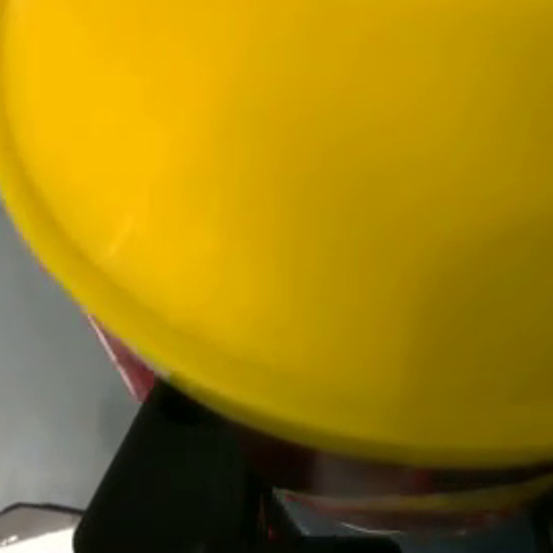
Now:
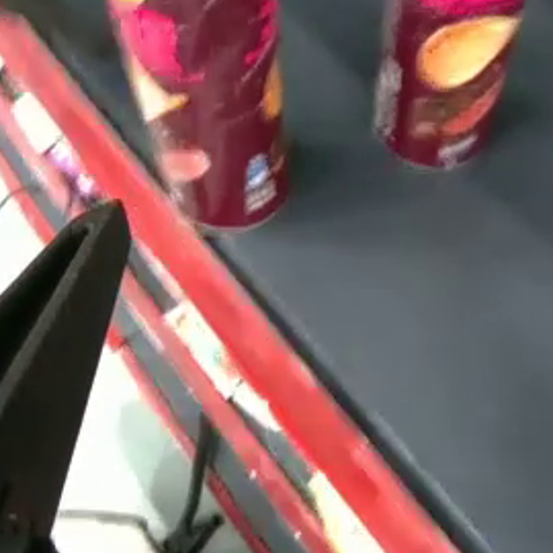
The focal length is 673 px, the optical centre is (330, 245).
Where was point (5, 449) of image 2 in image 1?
on the gripper
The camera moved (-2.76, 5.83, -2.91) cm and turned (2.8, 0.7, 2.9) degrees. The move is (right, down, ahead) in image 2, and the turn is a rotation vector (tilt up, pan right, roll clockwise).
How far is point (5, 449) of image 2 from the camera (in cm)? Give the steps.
In image 1: it moves with the camera, so can't triangulate
Depth ≈ 7.7 cm
